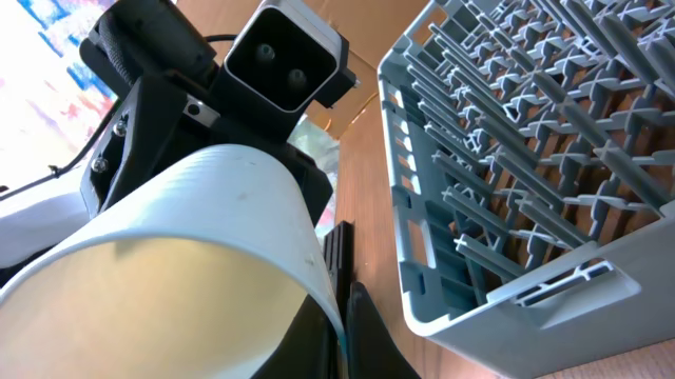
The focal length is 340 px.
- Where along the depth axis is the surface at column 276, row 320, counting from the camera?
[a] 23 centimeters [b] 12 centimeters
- b
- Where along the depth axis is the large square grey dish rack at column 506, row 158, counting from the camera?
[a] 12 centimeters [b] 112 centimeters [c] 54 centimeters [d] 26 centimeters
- d
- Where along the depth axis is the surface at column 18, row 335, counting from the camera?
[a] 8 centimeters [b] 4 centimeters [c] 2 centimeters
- a
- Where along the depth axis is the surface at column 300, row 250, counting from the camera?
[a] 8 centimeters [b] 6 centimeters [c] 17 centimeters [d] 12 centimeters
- a
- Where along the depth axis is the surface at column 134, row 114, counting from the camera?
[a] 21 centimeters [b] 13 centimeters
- b
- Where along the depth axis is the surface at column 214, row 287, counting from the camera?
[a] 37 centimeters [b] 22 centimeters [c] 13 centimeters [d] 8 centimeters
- c
